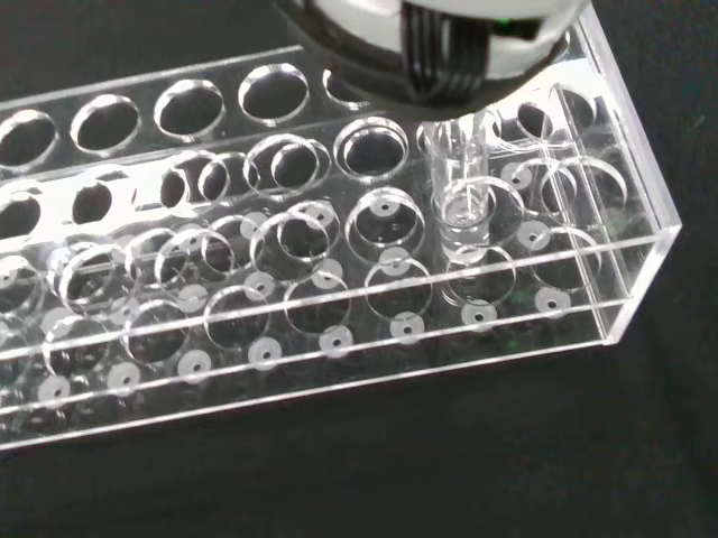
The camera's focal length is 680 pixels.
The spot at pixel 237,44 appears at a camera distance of 295 mm.
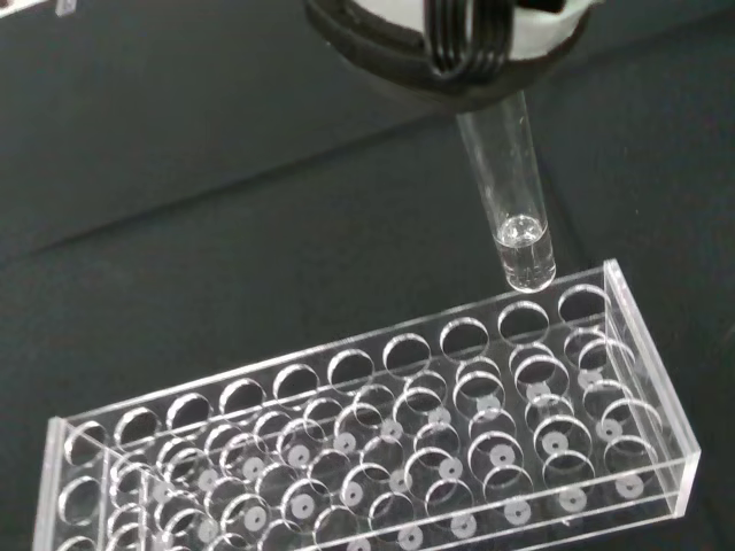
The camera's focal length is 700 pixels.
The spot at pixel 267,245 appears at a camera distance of 430 mm.
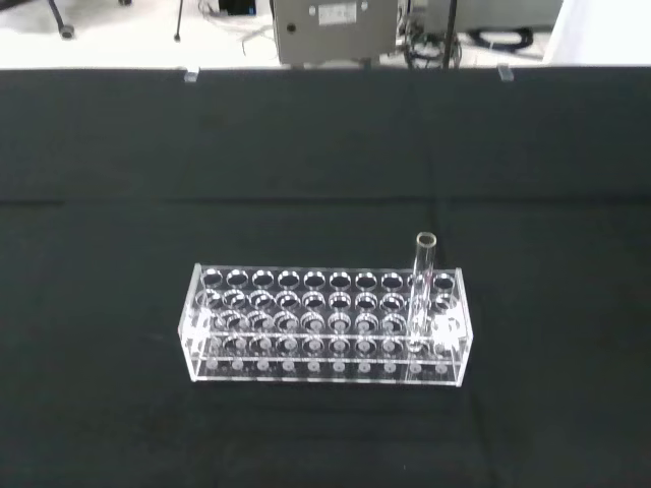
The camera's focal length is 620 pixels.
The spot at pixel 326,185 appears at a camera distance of 783 mm.
